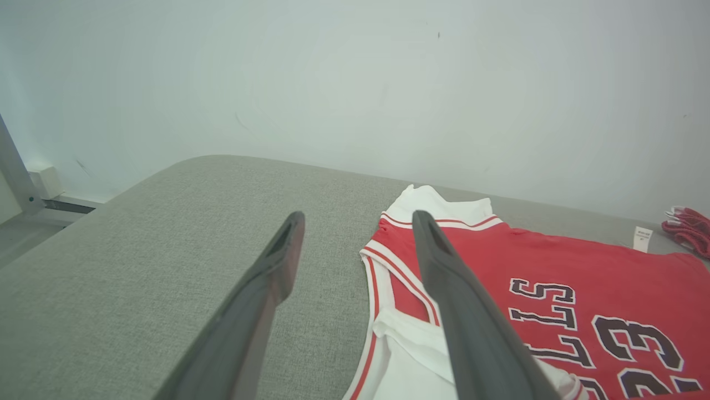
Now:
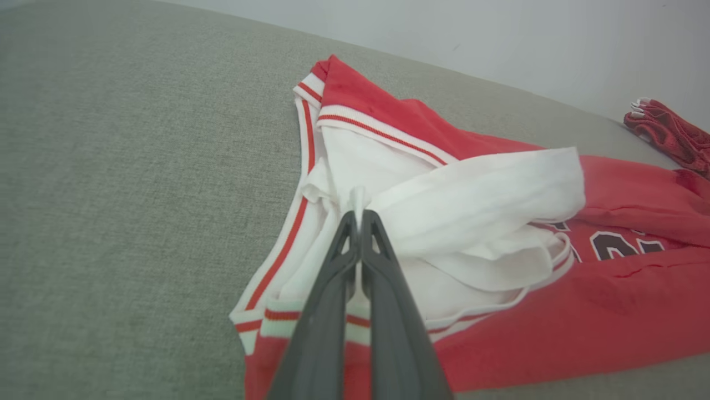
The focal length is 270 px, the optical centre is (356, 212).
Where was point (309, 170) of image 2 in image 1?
[376, 315]
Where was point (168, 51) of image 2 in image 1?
[275, 212]
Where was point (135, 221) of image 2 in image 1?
[266, 355]
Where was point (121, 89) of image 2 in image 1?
[250, 248]
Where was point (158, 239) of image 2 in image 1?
[281, 369]
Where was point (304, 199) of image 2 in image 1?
[374, 335]
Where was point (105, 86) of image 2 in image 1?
[240, 246]
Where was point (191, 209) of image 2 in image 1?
[300, 346]
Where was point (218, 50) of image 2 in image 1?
[307, 208]
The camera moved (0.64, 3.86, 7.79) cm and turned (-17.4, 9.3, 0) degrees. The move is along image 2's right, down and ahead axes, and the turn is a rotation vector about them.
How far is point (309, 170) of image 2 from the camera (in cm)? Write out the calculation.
Match in image 1: (376, 315)
Lens distortion: small
Without the rotation = (376, 315) rotated by (17.4, -9.3, 0) degrees = (332, 228)
Disparity in y = 228 − 170 = 58 px
Pixels from centre = 228 − 212 = 16 px
Depth = (focal length × move down − pixels from centre × move ahead) / disparity = (270 × 3.86 − 16 × 7.79) / 58 = (1042.2 − 124.64) / 58 = 917.56 / 58 = 15.8 cm
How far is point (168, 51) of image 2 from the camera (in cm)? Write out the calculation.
Match in image 1: (275, 212)
Lens distortion: too large to triangulate
Estimated depth ≈ 21.3 cm
